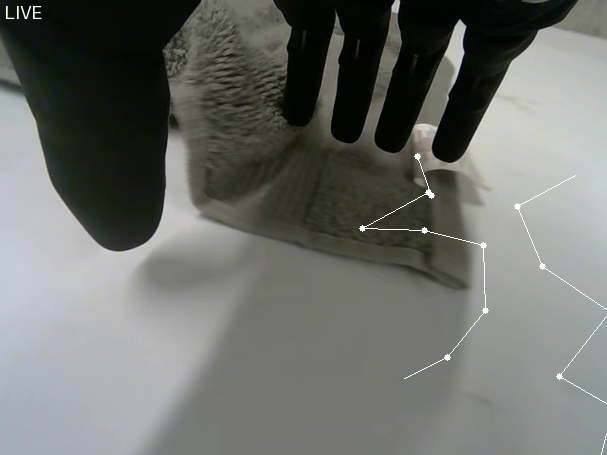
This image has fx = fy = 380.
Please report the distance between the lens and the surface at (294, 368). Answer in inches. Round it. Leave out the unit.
5
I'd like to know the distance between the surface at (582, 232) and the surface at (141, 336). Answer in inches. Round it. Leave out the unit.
8
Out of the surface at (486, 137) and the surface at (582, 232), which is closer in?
surface at (582, 232)
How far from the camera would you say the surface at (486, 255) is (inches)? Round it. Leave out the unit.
6
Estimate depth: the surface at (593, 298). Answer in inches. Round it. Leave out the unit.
6
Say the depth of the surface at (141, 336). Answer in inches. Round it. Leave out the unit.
5
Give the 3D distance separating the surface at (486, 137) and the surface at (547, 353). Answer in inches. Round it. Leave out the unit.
6
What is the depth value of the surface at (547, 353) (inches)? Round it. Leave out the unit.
5
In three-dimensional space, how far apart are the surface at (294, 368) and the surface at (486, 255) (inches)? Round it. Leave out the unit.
4
